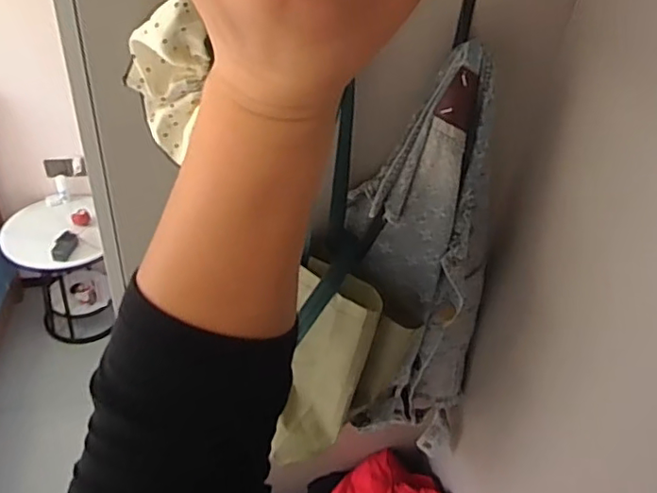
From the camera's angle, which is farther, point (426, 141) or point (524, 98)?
point (524, 98)

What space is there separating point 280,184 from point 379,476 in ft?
3.50

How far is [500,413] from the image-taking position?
913mm

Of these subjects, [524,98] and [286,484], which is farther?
[286,484]

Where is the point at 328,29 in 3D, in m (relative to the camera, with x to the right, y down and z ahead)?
(0.000, -0.070, 0.188)

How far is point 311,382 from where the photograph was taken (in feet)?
2.80

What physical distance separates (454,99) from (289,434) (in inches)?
20.72

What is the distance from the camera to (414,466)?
1.27m

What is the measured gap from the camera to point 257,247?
0.811ft

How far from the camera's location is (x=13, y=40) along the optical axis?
2.27 metres

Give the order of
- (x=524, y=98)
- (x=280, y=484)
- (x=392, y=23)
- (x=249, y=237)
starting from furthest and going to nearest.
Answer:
1. (x=280, y=484)
2. (x=524, y=98)
3. (x=249, y=237)
4. (x=392, y=23)

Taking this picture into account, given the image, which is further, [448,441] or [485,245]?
[448,441]

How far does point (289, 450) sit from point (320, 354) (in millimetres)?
190

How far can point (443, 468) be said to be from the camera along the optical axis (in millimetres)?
1146

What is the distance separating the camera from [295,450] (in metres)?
0.87

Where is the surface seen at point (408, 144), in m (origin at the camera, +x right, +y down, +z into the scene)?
(0.093, -0.120, 0.680)

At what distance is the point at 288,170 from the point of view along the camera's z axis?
23.6cm

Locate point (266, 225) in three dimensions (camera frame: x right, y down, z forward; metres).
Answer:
(-0.026, -0.009, 0.243)

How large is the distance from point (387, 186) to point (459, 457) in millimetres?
620

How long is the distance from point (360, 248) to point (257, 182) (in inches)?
21.57

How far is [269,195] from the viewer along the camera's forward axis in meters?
0.24

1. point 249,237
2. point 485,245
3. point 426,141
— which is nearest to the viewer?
point 249,237

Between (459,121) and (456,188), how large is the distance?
0.08 meters
